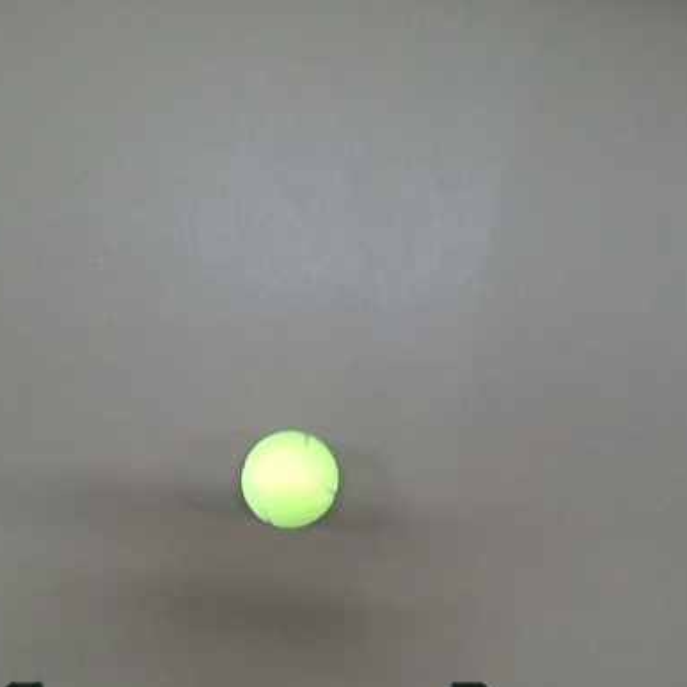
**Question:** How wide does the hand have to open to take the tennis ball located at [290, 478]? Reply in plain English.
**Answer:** I'd say 6.6 centimetres.

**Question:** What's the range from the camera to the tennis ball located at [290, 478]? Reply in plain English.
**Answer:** I'd estimate 46.9 centimetres.

